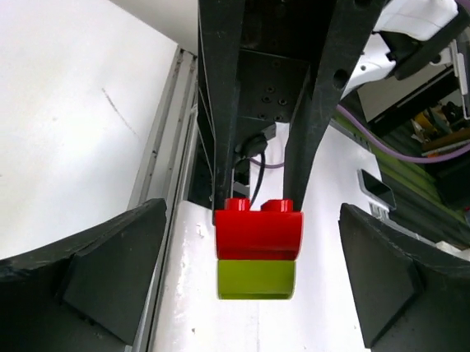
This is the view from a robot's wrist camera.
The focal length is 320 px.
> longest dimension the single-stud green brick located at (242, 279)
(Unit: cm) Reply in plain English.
The longest side of the single-stud green brick located at (242, 279) is approximately 3.0 cm.
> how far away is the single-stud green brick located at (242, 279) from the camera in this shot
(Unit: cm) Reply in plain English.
The camera is separated from the single-stud green brick located at (242, 279) by 12.7 cm.
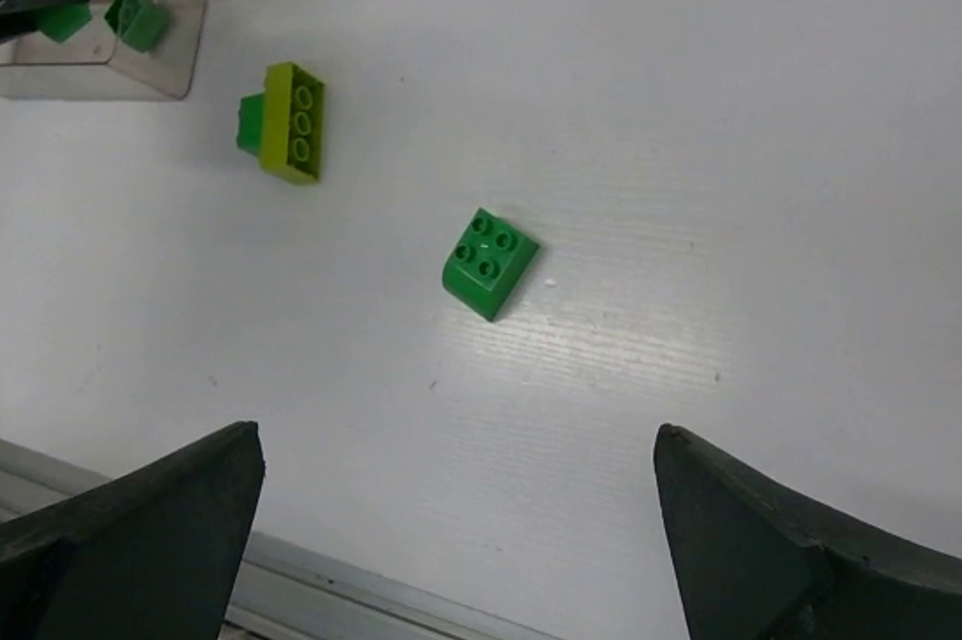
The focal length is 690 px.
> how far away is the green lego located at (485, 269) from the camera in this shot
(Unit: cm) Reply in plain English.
The camera is separated from the green lego located at (485, 269) by 34.4 cm.
